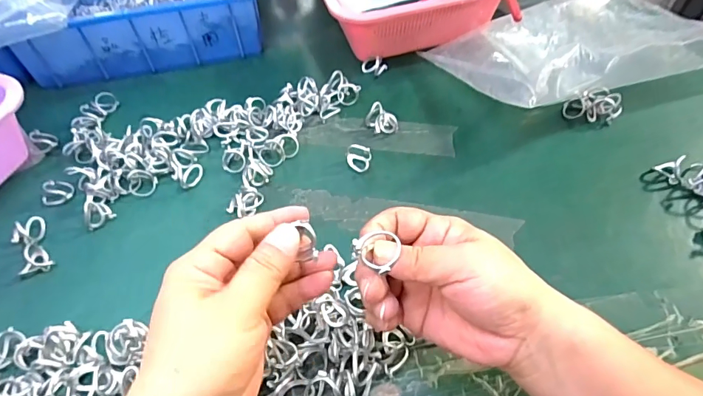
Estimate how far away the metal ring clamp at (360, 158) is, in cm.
43.3
